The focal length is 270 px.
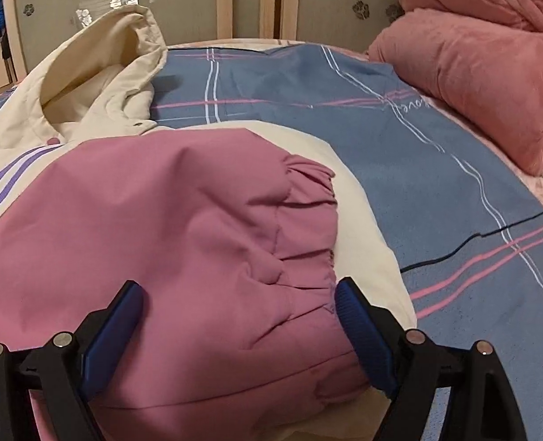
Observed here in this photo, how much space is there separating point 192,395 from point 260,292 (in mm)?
46

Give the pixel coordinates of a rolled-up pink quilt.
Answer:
[493, 53]

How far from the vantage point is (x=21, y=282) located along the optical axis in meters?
0.078

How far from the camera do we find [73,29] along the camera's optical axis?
0.553m

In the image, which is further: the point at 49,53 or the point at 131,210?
the point at 49,53

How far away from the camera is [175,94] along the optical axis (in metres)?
0.393

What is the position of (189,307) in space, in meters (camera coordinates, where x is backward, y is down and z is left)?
(-0.093, 0.032, 0.029)

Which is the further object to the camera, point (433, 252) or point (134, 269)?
point (433, 252)

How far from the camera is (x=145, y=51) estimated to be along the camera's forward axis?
34.0 cm

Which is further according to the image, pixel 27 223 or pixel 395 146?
pixel 395 146

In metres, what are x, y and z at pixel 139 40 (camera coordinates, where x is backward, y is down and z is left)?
(-0.330, -0.290, 0.205)

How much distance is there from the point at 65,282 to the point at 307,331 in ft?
0.324

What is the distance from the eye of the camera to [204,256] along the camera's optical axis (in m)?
0.106

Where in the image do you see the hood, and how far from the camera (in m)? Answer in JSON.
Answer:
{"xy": [103, 58], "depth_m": 0.303}

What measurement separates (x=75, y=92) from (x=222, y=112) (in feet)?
0.714

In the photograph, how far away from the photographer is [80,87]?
0.281 metres

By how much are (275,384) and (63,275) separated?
0.308ft

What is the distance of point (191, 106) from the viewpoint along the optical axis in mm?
362

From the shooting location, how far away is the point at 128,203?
0.336 feet

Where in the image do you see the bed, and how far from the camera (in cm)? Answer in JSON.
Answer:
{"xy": [445, 204], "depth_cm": 24.1}
